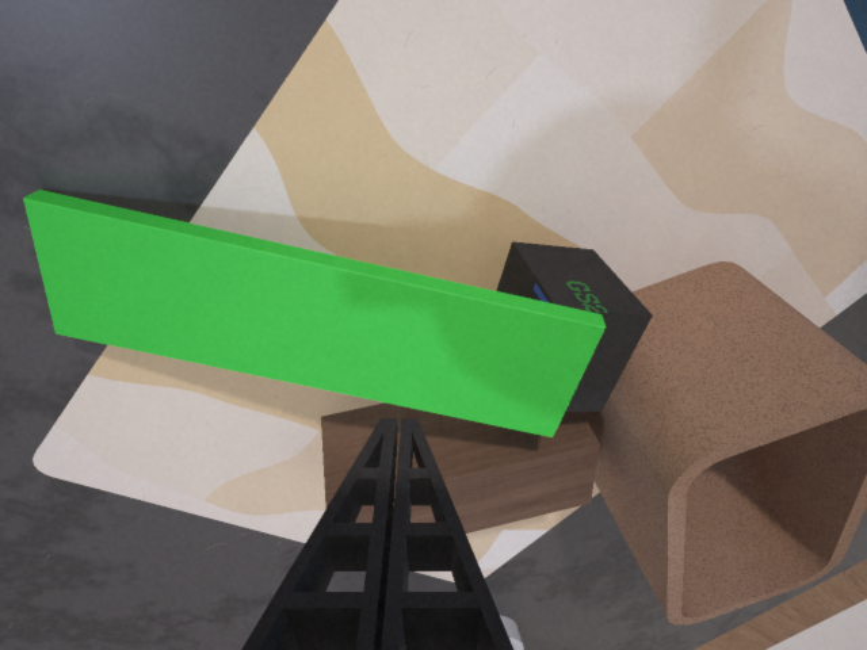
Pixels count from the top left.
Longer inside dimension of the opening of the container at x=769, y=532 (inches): 6.0 inches
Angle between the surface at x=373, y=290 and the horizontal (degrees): 16 degrees
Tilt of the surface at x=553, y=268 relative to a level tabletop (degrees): 90 degrees
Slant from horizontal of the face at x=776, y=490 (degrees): 90 degrees
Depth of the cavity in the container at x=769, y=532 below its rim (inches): 3.5 inches
